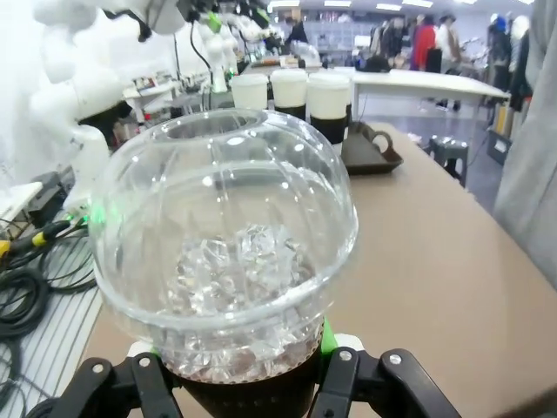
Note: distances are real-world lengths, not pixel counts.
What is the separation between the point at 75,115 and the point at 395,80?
173.2 cm

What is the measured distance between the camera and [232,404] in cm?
9.1

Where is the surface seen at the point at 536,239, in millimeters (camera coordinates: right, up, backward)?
(382, -35, -355)

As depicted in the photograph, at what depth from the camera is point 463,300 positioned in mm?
317

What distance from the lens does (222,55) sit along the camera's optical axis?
2165mm

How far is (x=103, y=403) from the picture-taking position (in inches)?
2.95

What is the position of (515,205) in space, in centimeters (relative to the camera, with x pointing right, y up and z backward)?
(37.6, 1.6, -40.1)

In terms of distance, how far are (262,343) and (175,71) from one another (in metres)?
2.616

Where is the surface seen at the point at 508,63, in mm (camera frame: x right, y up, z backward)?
(2772, 1849, -2750)

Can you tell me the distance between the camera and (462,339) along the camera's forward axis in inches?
10.79

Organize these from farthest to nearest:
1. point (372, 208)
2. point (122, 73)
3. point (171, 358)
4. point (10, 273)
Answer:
point (122, 73) > point (10, 273) > point (372, 208) > point (171, 358)

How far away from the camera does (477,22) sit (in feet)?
13.601

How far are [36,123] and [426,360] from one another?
0.860 meters

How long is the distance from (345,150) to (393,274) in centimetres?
40.2

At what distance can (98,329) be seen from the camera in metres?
0.312

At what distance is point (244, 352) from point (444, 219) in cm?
46.7

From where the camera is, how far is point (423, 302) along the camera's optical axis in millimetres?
324

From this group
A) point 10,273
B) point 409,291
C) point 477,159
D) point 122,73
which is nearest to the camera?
point 409,291

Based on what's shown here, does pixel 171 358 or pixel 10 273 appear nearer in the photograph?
pixel 171 358

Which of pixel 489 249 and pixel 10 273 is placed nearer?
pixel 489 249

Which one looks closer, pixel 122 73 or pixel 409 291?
pixel 409 291

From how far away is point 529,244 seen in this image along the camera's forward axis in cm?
37.1

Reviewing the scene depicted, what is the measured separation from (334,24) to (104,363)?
657.5 centimetres
